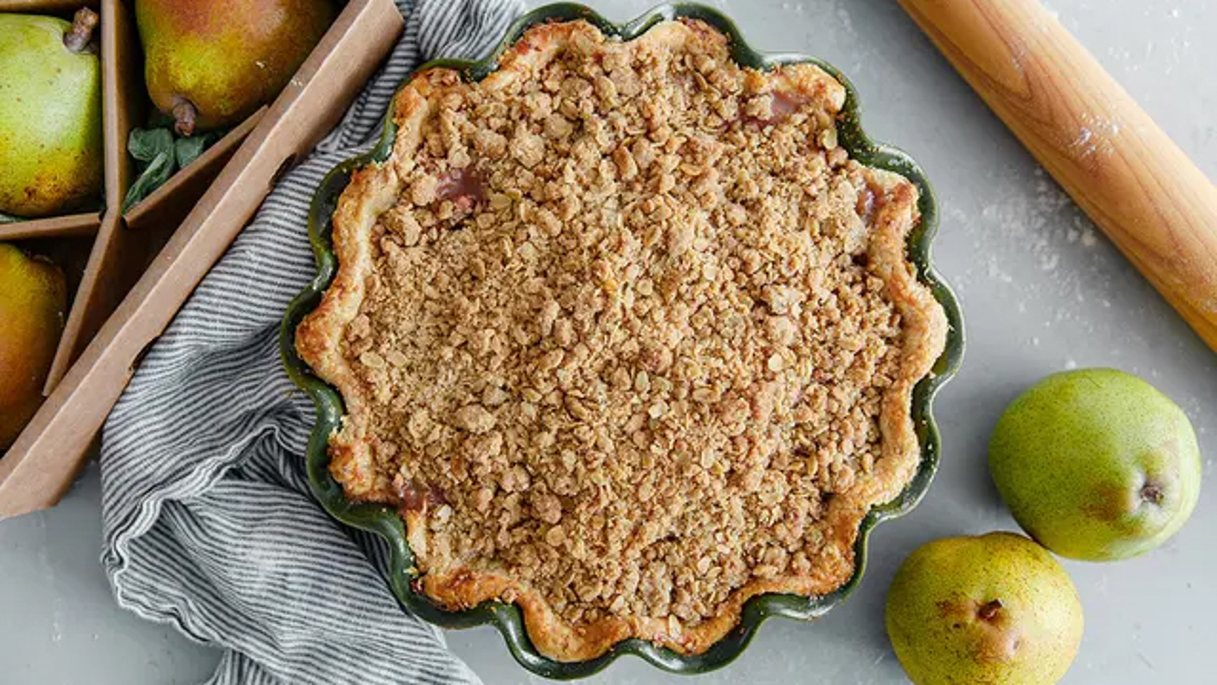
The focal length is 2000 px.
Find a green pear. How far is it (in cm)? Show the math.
Location: (1097, 463)
Edges: (994, 436), (1199, 492)
Apparent span = √((1199 - 994)² + (492 - 436)²) = 213 px
Physical span ≈ 8.3 cm
Distance from the camera = focal length · physical span / apparent span = 2000 · 8.3 / 213 = 77.9 cm
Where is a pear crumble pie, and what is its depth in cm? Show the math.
Location: (622, 338)
Edges: (539, 26), (705, 645)
Apparent span = √((705 - 539)² + (645 - 26)²) = 641 px
Physical span ≈ 23.4 cm
Distance from the camera = focal length · physical span / apparent span = 2000 · 23.4 / 641 = 73.0 cm
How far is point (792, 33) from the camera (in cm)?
84.7
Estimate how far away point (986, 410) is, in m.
0.836
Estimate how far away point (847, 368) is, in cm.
73.2
